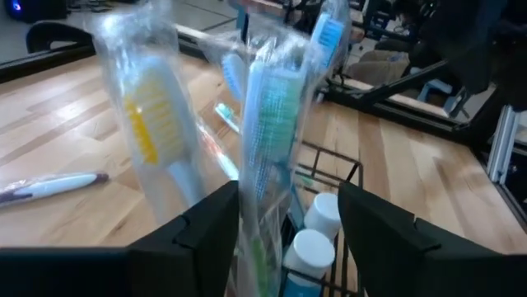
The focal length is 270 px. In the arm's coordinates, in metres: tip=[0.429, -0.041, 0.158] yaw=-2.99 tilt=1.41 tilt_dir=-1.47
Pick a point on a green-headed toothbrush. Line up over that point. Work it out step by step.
Green-headed toothbrush: at (268, 139)
Spot straight below the gripper: (289, 197)
Error right in the image ~ -0.015 m
Error up in the image ~ 0.002 m
Image right, in the arm's axes = (cos(yaw), sin(yaw)) = (cos(-2.99), sin(-2.99)) = (-0.989, -0.151)
Image up, in the arm's axes = (-sin(yaw), cos(yaw)) = (0.151, -0.989)
Move = error right * image right + error up * image up = -0.015 * (-0.989, -0.151) + 0.002 * (0.151, -0.989) = (0.015, 0.000) m
Goal = tip + move = (0.429, -0.041) + (0.015, 0.000) = (0.444, -0.041) m
Distance to move = sqrt(0.015**2 + 0.000**2) = 0.015 m
Already lined up (within 0.02 m)? 0.015 < 0.02, so yes
